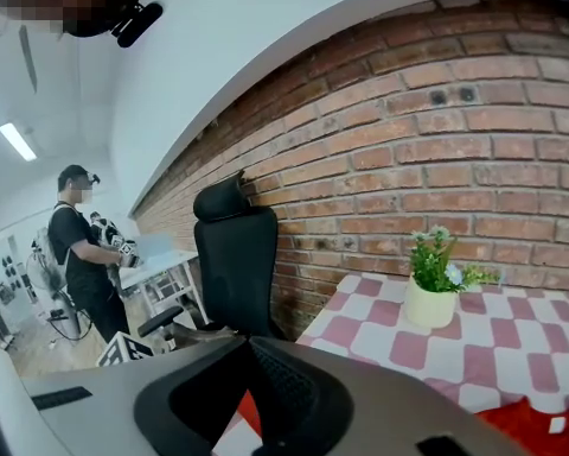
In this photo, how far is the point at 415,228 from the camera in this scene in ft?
1.415

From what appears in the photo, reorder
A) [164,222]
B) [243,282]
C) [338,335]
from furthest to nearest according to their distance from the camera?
[164,222] > [243,282] > [338,335]

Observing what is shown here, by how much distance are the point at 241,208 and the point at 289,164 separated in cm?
23.4

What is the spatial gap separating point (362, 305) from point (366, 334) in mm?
92

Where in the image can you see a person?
(84, 254)

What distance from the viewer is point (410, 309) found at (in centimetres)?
31.5

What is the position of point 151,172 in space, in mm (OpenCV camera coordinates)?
(-968, -443, 1092)

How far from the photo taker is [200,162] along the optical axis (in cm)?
91.1

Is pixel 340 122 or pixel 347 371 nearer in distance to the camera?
pixel 347 371

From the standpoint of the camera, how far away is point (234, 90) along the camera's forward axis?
528 mm

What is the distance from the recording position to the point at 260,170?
2.253 ft

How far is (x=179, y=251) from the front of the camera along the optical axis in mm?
1428

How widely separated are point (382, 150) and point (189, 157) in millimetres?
1011

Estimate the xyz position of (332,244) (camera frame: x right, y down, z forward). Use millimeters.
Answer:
(159, 51, 593)

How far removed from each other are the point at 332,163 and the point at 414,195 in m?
0.235

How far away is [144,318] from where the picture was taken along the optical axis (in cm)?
162.5

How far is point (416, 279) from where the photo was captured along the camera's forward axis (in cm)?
32.4

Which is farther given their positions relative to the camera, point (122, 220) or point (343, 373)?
point (122, 220)
